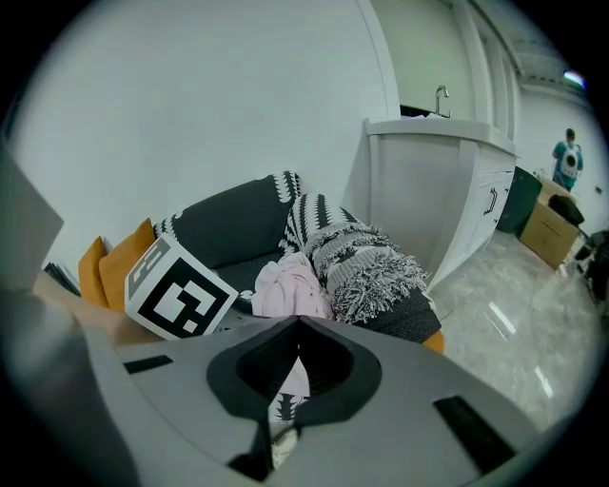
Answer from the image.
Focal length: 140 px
Pixel (250, 170) is at a depth of 54.7cm.
Measured in 3D, the distance from pixel (274, 239) to pixel (349, 165) is 48.8cm.
Relative to pixel (305, 204), pixel (349, 165) is further back by 15.0cm.
Pixel (244, 192) sits 53.4cm from the camera.
